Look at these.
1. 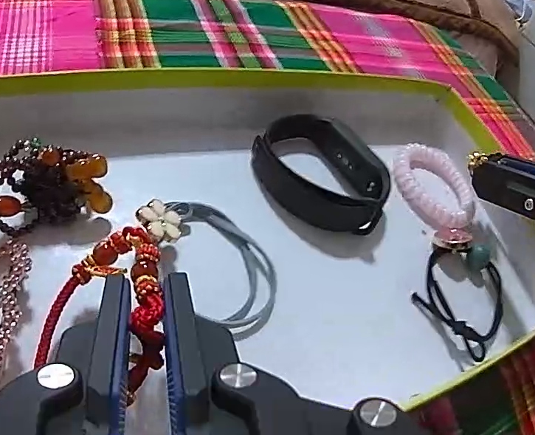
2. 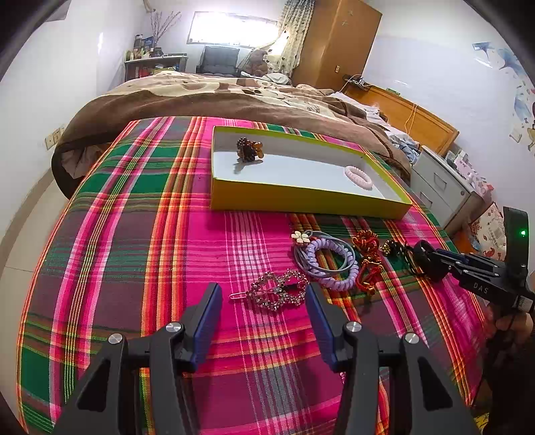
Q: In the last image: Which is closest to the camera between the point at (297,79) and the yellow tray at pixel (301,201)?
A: the yellow tray at pixel (301,201)
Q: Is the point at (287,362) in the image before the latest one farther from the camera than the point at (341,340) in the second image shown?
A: yes
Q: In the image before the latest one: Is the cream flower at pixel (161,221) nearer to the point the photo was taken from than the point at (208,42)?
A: yes
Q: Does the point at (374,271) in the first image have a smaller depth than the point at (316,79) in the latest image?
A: yes
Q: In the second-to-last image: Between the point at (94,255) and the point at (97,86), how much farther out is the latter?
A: around 40 mm
